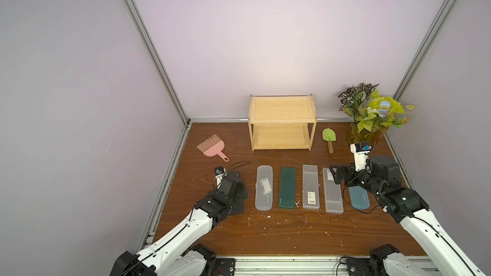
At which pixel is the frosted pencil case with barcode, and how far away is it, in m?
(310, 172), 0.988 m
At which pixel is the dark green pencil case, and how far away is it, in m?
(286, 197), 0.904 m
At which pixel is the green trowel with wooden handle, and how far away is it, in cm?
(329, 135), 115.7 cm
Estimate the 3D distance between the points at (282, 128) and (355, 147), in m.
0.544
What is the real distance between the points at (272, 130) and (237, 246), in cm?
59.8
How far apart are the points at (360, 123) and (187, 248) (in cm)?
82.0
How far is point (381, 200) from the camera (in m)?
0.550
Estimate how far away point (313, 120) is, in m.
0.937
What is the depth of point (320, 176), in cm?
99.4
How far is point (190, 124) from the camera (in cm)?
124.6
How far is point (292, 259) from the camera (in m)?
0.781
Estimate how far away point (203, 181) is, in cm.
98.9
